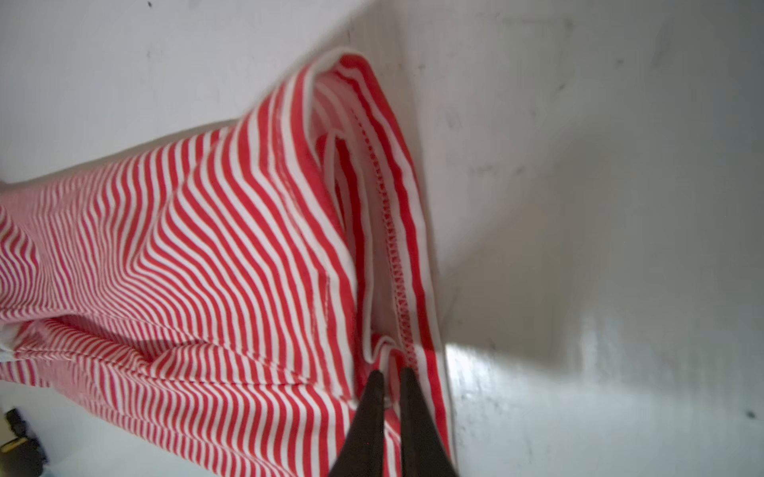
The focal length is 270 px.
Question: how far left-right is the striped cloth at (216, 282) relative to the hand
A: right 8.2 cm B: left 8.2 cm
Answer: B

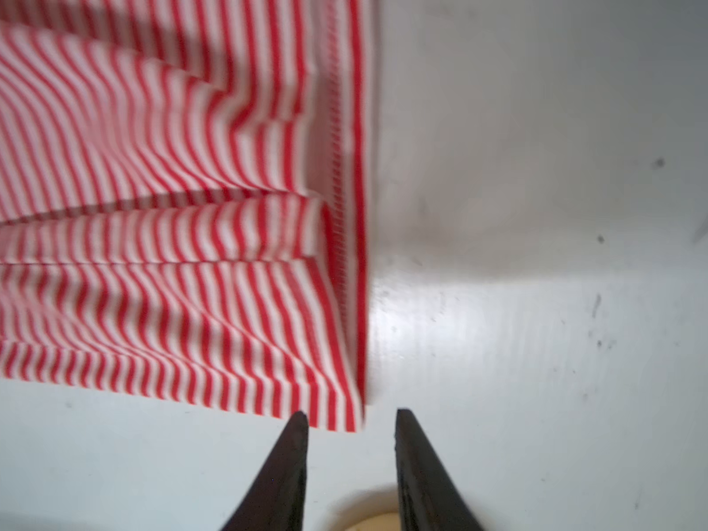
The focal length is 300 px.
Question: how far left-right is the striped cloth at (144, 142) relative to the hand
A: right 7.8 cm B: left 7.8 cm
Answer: B

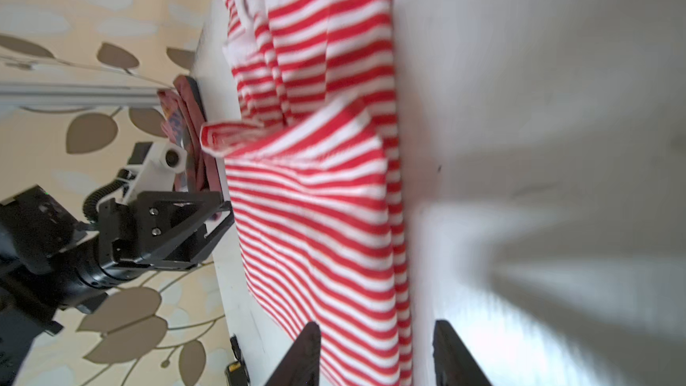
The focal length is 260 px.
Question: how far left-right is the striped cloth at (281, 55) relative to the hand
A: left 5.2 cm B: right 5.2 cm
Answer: A

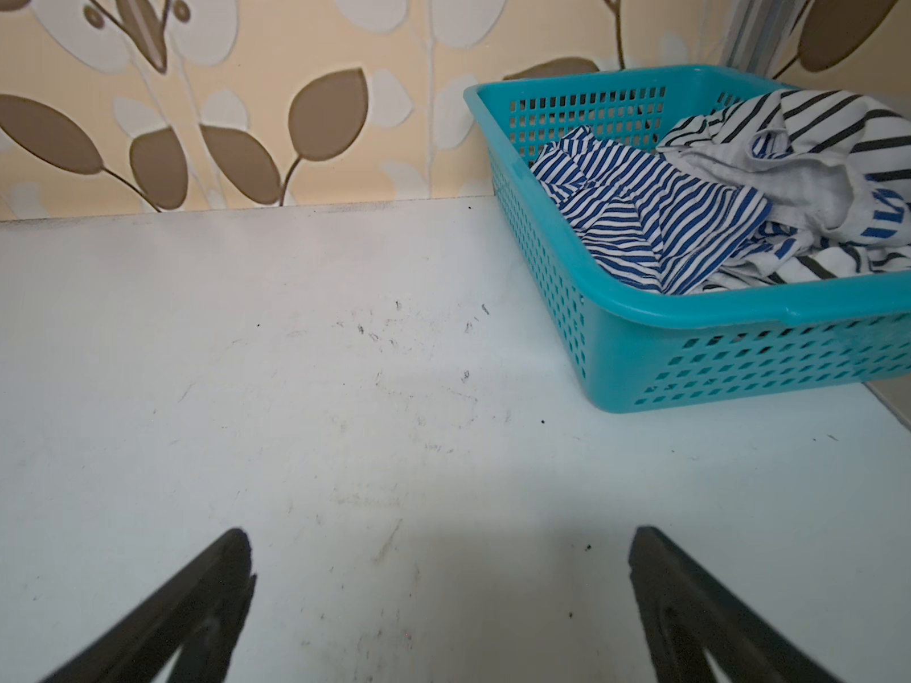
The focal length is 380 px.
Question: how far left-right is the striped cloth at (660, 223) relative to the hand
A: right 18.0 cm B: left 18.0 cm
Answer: A

